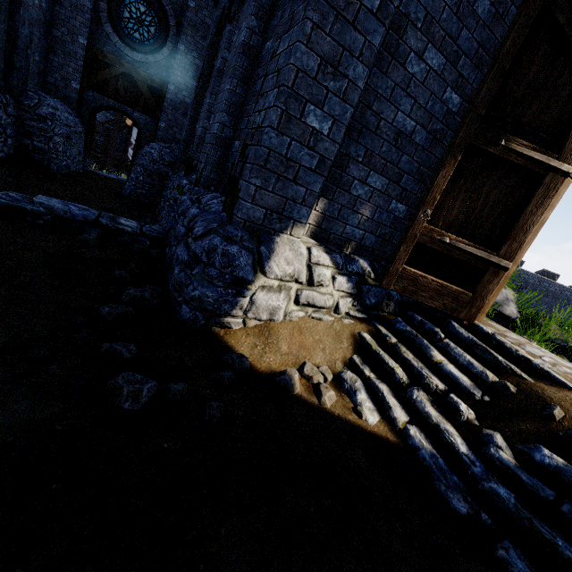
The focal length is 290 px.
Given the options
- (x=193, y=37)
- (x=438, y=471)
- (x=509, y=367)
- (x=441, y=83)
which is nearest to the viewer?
(x=438, y=471)

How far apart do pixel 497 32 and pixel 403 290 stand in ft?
11.4

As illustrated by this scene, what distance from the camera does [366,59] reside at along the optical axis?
2.88 meters

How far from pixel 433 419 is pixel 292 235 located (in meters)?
2.41

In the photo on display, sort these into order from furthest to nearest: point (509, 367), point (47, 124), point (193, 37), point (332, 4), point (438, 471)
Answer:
point (193, 37) > point (47, 124) > point (509, 367) > point (332, 4) > point (438, 471)

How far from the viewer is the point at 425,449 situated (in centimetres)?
254

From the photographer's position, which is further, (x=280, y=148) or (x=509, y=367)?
(x=509, y=367)

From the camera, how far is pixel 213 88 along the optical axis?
21.5 ft

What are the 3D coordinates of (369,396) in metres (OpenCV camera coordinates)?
(0.89, 1.18, 3.05)

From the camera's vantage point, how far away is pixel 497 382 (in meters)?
3.10

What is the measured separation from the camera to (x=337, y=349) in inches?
139

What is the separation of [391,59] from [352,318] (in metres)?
3.14

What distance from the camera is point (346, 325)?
3887 mm

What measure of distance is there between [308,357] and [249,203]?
1.81 m

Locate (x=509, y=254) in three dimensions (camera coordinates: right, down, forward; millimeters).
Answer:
(2766, -392, 3533)

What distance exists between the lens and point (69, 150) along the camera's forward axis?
986 cm

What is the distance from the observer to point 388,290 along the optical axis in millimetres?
4184

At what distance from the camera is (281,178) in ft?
9.97

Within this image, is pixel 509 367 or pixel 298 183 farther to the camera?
pixel 509 367

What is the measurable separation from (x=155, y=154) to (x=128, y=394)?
10.6m

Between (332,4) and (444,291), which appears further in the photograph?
(444,291)

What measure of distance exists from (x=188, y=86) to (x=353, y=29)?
12.1m

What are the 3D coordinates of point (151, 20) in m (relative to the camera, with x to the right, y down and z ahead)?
(-5.20, -10.27, 11.05)
